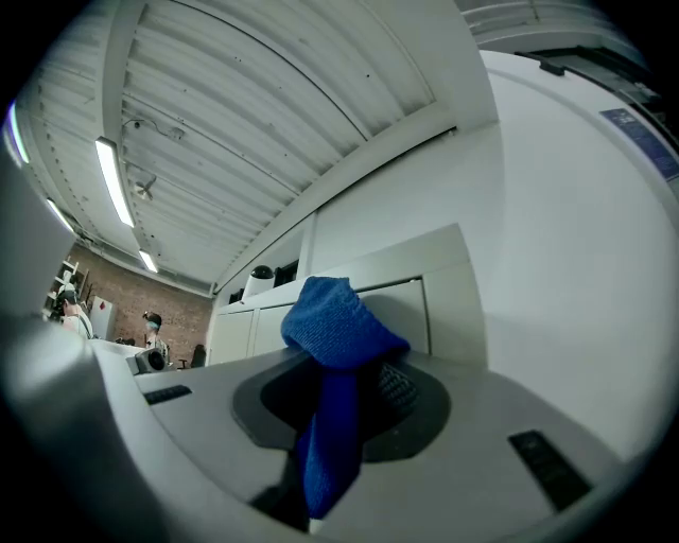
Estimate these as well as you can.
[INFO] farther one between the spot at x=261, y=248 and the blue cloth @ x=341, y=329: spot at x=261, y=248
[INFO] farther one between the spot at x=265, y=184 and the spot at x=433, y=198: spot at x=265, y=184
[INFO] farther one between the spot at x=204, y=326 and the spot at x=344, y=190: spot at x=204, y=326
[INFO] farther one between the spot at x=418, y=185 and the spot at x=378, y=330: spot at x=418, y=185
